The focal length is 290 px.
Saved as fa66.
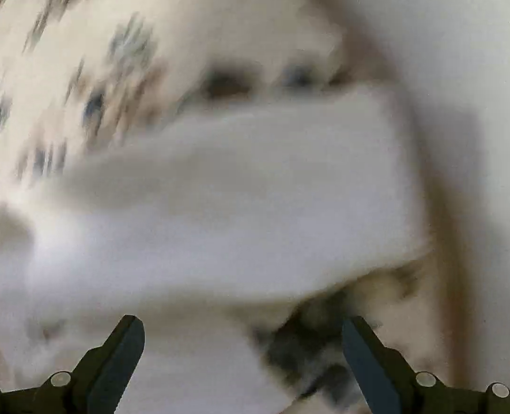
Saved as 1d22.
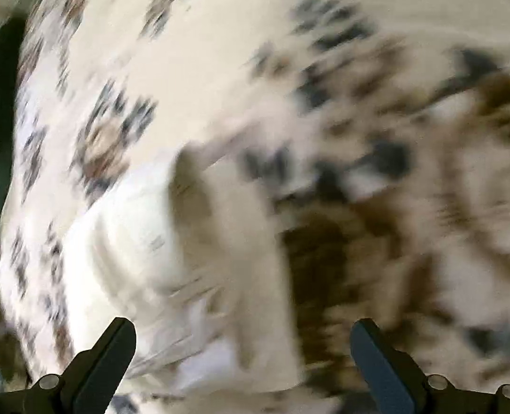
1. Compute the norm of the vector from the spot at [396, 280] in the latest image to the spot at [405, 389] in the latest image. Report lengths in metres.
Around 0.142 meters.
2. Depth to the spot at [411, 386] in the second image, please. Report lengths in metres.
Around 0.064 meters.
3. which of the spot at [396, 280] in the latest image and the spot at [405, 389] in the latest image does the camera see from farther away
The spot at [396, 280] in the latest image.
